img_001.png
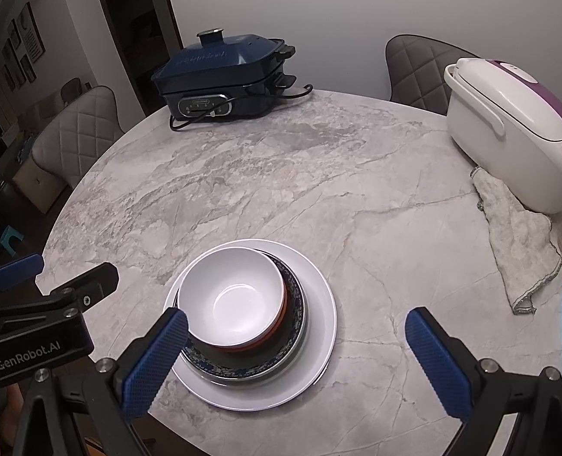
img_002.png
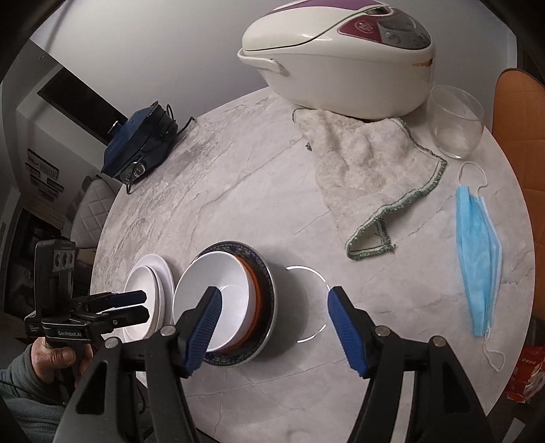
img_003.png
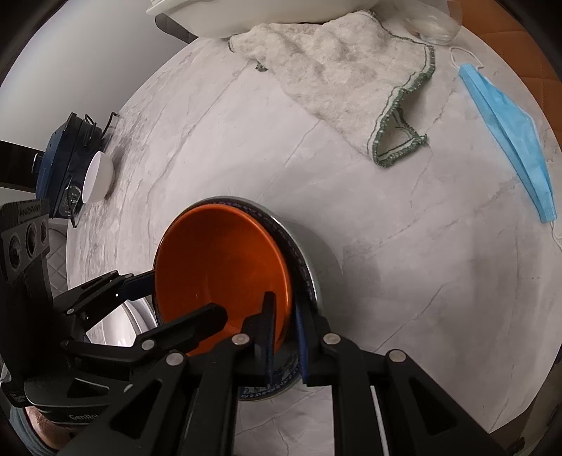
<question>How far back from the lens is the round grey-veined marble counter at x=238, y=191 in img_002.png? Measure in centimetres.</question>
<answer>I'd say 35.2 cm.</answer>
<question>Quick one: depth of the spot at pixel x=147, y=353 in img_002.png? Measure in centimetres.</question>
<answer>6.0 cm or so.</answer>
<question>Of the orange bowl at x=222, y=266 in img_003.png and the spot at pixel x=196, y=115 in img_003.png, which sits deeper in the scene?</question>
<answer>The spot at pixel x=196, y=115 in img_003.png is the farther one.</answer>
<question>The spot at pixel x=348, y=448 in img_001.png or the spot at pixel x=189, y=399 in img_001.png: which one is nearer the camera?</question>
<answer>Looks like the spot at pixel x=348, y=448 in img_001.png.</answer>
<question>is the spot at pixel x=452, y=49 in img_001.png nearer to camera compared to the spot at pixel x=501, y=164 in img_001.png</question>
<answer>no</answer>
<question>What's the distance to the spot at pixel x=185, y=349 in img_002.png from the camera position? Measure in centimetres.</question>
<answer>Roughly 7.0 cm from the viewpoint.</answer>
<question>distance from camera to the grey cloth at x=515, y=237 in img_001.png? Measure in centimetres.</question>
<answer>Roughly 29.9 cm from the viewpoint.</answer>
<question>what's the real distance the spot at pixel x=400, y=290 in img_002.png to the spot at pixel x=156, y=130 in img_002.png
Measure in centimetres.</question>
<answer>approx 72.7 cm</answer>
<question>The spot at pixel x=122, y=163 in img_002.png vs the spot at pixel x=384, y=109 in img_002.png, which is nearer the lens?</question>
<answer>Closer: the spot at pixel x=384, y=109 in img_002.png</answer>
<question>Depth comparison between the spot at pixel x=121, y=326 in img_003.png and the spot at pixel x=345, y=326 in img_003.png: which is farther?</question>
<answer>That's the spot at pixel x=121, y=326 in img_003.png.</answer>
